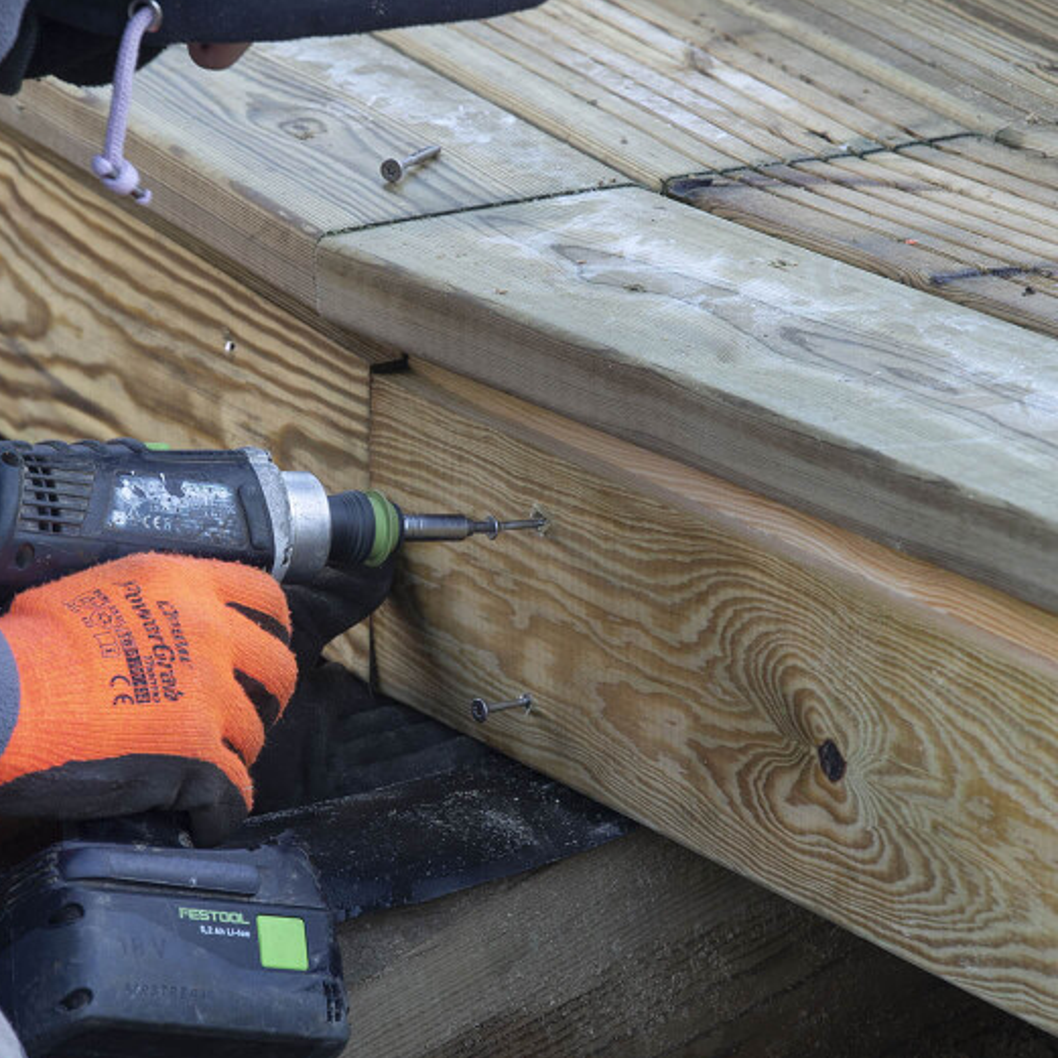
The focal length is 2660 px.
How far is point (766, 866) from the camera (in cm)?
100.6
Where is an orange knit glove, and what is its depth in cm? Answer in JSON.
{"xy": [143, 691], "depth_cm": 97.1}
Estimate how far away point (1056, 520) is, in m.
0.823
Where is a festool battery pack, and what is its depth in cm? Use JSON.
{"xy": [171, 967], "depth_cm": 90.6}
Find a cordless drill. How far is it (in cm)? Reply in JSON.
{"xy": [128, 890], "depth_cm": 92.0}
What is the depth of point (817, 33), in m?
1.252
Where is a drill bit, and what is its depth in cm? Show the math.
Pixel: (461, 526)
Edges: (405, 531), (547, 522)
Apparent span = √((547 − 405)² + (531 − 522)²) = 142 px
Actual span ≈ 5.8 cm
Distance from the camera = focal length × actual span ÷ apparent span = 2660 × 5.8 ÷ 142 = 108.6 cm
